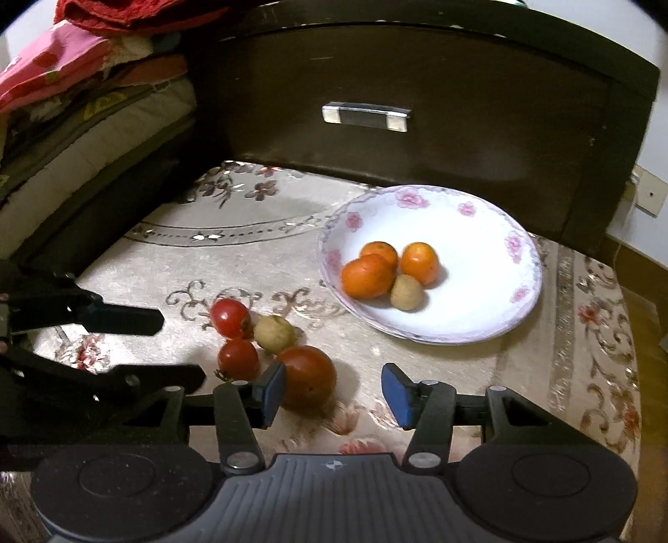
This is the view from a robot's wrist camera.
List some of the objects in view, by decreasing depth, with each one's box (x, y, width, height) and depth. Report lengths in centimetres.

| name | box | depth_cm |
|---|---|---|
| orange tangerine | [359, 241, 39, 29] | 23.3 |
| white floral plate | [318, 185, 224, 160] | 23.1 |
| orange tangerine | [400, 242, 40, 44] | 21.7 |
| red cherry tomato | [210, 298, 42, 40] | 21.3 |
| orange tangerine | [341, 254, 54, 45] | 20.2 |
| red cherry tomato | [218, 338, 43, 43] | 19.0 |

